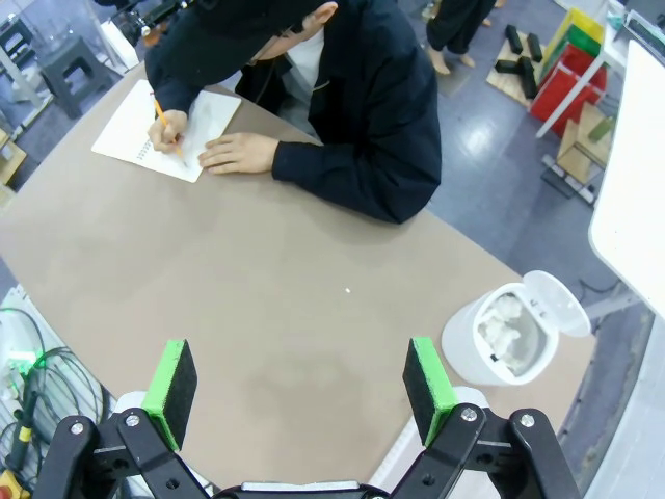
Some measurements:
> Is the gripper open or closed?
It is open.
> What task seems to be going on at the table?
Someone is writing or drawing in a notebook while the robot seems to be clearing small scraps off the table into a bin.
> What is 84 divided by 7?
84 divided by 7 is 12.
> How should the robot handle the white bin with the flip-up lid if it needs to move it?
Grip it gently by its side and keep it upright so the white contents don't spill out.
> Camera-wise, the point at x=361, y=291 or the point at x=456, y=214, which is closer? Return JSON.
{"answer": "point at x=361, y=291"}
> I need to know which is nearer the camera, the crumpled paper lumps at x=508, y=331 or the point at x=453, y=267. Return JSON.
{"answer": "crumpled paper lumps at x=508, y=331"}
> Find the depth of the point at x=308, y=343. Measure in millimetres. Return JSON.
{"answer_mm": 591}
